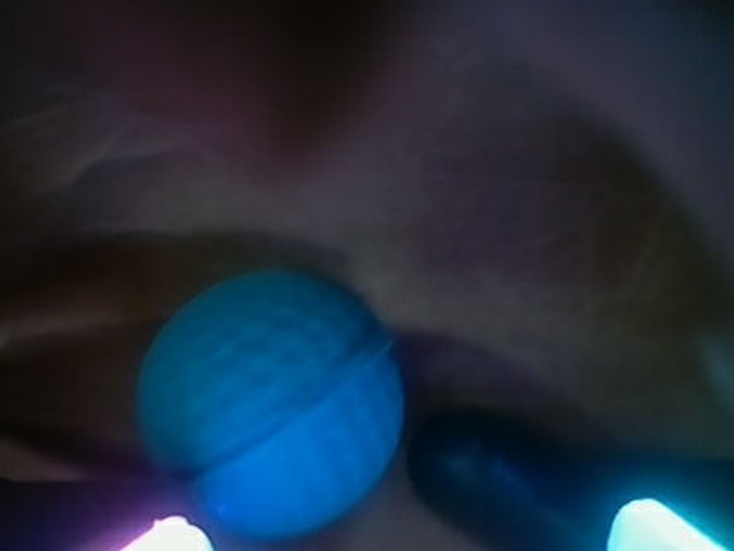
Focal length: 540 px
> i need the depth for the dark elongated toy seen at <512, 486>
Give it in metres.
0.093 metres.
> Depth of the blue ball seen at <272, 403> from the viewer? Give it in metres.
0.086 metres.
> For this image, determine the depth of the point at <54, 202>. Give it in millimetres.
113 millimetres.
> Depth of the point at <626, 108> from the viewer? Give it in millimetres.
107 millimetres.
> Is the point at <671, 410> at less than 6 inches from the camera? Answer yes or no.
Yes.
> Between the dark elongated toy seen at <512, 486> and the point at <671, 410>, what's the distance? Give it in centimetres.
3.8 centimetres.
